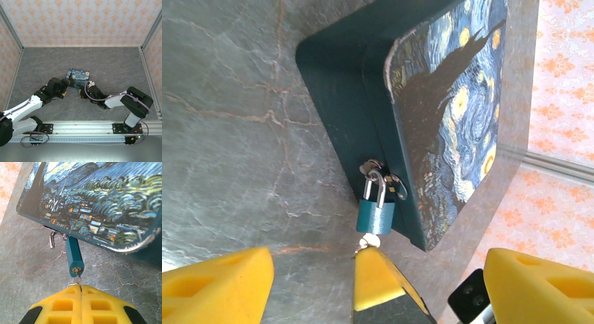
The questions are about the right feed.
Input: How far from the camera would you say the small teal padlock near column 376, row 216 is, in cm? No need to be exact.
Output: The depth is 18 centimetres.
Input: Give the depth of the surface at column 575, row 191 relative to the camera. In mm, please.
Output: 741 millimetres.
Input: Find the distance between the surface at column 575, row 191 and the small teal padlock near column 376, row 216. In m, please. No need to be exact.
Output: I'd say 0.80 metres.
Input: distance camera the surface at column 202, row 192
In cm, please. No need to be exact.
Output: I'd estimate 14 centimetres.
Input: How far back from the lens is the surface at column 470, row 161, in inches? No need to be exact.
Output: Approximately 9 inches.
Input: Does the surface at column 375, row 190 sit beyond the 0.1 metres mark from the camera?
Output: yes
